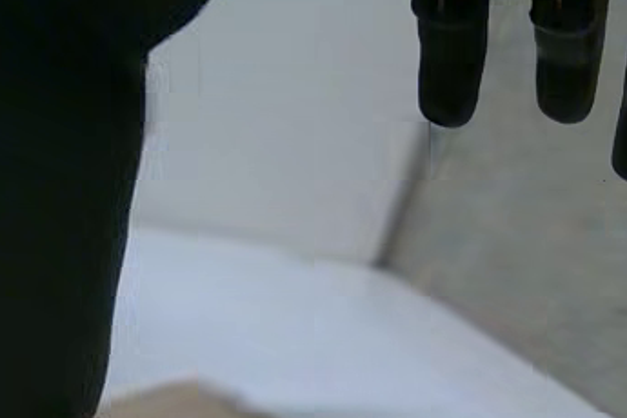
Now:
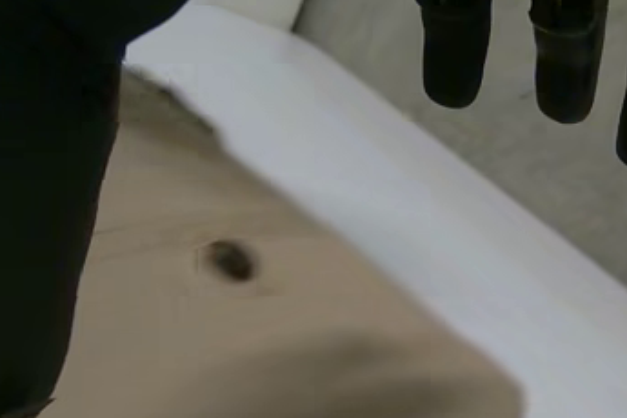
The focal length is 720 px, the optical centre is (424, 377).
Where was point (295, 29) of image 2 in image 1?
[381, 265]
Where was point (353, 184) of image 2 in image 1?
out of view
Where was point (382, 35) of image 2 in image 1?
[464, 262]
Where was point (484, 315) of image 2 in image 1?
out of view
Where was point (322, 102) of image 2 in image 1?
[407, 344]
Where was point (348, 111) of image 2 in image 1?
[433, 349]
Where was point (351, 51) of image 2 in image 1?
[435, 279]
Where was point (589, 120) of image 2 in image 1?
out of view
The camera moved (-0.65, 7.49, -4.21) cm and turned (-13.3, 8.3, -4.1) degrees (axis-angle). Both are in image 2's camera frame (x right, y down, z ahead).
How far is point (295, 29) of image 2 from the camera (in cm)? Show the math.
Same point in image 1: (381, 265)
Lens distortion: small
With the camera's turn undone = (381, 265) rotated by (13.3, -8.3, 4.1) degrees = (283, 73)
Parallax in y = 73 − 29 = 44 px
Pixels from centre = 73 − 377 = -304 px
Depth = (focal length × move down − pixels from centre × move ahead) ÷ parallax = (720 × 7.49 − (-304) × (-4.21)) ÷ 44 = (5392.8 − 1279.84) ÷ 44 = 4112.96 ÷ 44 = 93.5 cm
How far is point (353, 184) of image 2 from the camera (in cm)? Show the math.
Same point in image 1: out of view, so can't triangulate
Depth ≈ 53.9 cm
